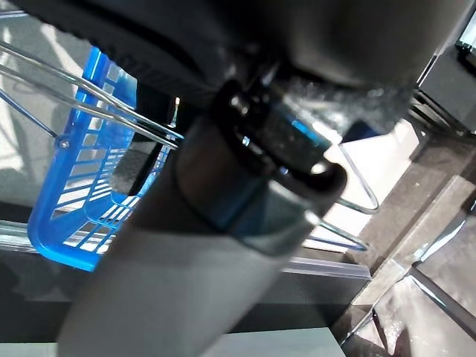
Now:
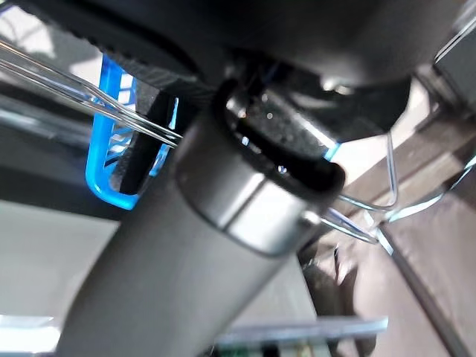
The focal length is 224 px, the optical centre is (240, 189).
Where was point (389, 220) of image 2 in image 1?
[420, 260]
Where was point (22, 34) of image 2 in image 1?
out of view
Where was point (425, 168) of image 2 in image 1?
[438, 196]
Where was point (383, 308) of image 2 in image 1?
out of view
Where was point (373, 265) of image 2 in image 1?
[424, 320]
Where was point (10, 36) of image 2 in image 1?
out of view
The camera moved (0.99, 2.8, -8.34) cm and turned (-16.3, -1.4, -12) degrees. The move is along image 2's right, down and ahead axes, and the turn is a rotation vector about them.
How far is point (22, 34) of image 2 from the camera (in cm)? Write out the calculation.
In image 1: out of view, so can't triangulate
Depth ≈ 46.0 cm
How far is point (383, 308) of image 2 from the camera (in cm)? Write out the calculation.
In image 1: out of view, so can't triangulate
Depth ≈ 91.5 cm
